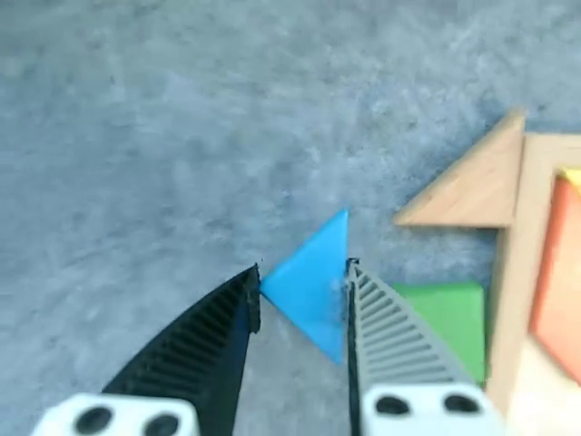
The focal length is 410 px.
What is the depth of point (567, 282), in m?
0.125
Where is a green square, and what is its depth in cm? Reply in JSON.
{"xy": [446, 319], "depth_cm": 13.0}
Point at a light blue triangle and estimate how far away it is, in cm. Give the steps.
Location: (312, 291)
Edge pixels: (261, 283), (344, 286)
Size in pixels = √((344 - 261)² + (286 - 283)²) = 83 px
Physical size ≈ 2.5 cm
Distance = focal length × physical size / size in pixels = 410 × 2.5 / 83 = 12.3 cm
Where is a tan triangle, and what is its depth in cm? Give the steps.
Location: (477, 185)
Edge pixels: (454, 162), (509, 225)
Size in pixels = √((509 - 454)² + (225 - 162)²) = 84 px
Physical size ≈ 2.4 cm
Distance = focal length × physical size / size in pixels = 410 × 2.4 / 84 = 11.7 cm
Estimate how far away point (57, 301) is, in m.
0.149
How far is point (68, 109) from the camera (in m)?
0.130
